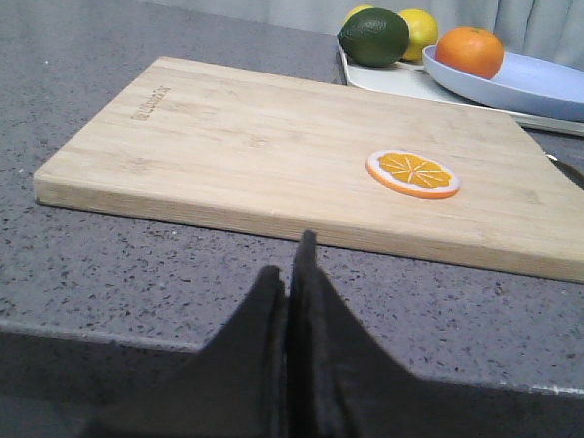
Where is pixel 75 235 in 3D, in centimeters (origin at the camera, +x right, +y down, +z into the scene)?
(-10.1, 0.8, 23.2)

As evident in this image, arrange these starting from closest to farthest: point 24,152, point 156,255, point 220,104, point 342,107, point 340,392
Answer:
1. point 340,392
2. point 156,255
3. point 24,152
4. point 220,104
5. point 342,107

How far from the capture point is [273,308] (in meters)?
0.104

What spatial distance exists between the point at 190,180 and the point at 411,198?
126 millimetres

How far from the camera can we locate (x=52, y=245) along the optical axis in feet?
0.734

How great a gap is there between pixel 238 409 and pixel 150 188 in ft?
0.655

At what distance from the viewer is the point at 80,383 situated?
0.192 m

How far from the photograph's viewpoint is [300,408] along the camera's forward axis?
9.0 cm

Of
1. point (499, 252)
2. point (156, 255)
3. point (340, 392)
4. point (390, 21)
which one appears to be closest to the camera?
point (340, 392)

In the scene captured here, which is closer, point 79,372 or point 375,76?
point 79,372

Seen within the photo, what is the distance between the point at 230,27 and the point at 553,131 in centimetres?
43.4

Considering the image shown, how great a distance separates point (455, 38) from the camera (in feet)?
1.804

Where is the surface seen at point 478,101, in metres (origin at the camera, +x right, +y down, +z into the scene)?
(0.191, -0.120, 0.493)

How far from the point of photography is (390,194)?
0.927 ft

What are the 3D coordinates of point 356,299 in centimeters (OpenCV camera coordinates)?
(2.9, 3.7, 22.5)

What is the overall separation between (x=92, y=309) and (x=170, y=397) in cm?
14.5

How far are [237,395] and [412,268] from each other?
19.8 centimetres

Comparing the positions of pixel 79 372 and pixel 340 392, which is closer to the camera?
pixel 340 392

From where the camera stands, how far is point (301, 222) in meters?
0.249

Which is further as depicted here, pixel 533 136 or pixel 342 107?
pixel 533 136

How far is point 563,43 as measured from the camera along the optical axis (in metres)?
0.749

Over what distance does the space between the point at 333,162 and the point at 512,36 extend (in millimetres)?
585

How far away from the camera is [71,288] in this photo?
203 millimetres
